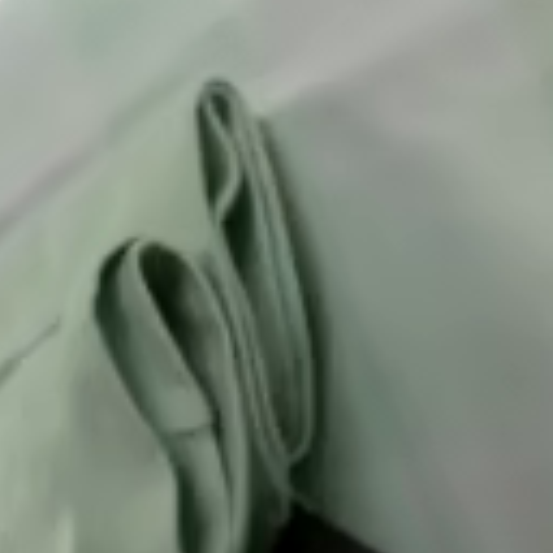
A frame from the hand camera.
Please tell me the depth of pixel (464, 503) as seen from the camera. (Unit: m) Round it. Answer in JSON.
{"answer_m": 0.14}

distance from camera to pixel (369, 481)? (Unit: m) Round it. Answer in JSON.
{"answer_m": 0.15}

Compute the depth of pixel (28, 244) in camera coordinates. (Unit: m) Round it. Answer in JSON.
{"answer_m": 0.19}

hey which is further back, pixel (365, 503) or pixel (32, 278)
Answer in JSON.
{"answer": "pixel (32, 278)"}

